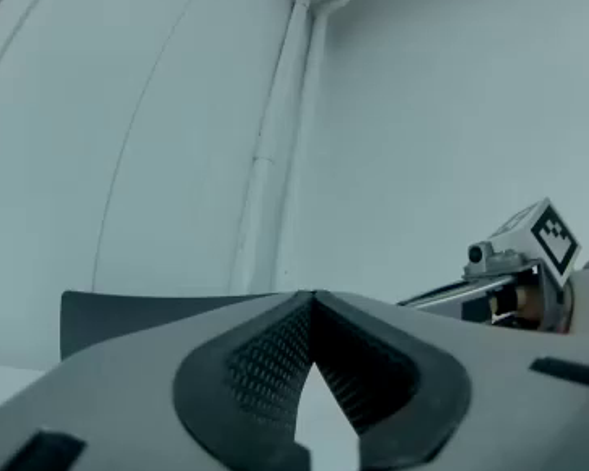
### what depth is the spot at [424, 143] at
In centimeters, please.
92.8 cm

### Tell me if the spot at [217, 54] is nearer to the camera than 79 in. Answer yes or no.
Yes

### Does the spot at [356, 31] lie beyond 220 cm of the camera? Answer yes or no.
No

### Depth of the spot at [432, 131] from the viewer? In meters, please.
0.909 m

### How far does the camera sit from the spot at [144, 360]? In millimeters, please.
62 mm

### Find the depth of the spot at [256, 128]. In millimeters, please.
1046 mm

